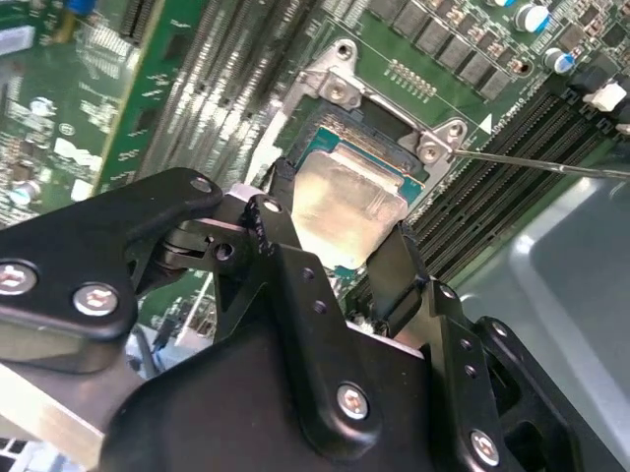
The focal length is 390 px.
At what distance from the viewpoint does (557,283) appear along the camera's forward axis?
0.17 metres

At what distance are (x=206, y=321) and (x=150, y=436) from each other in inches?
7.14

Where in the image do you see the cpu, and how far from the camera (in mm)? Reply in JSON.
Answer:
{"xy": [346, 201], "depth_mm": 142}

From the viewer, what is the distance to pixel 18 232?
6.4 cm

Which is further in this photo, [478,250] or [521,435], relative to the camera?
[478,250]

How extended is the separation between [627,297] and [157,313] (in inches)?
8.81

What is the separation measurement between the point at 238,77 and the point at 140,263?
9.2 cm

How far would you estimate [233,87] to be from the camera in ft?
0.50

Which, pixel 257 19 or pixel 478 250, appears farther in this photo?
pixel 478 250

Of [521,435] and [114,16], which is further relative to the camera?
[114,16]

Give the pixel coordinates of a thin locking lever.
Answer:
(535,163)

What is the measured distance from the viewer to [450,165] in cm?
16.7

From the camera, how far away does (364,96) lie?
0.497ft

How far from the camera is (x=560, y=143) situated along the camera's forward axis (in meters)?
0.16

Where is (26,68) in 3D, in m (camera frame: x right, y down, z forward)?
(-0.111, -0.064, 0.150)

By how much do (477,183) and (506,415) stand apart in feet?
0.35

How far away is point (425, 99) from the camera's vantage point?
15.4cm

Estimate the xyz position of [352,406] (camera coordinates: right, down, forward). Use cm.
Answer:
(0.6, 2.7, 6.1)

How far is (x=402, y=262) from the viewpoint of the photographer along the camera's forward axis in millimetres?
137
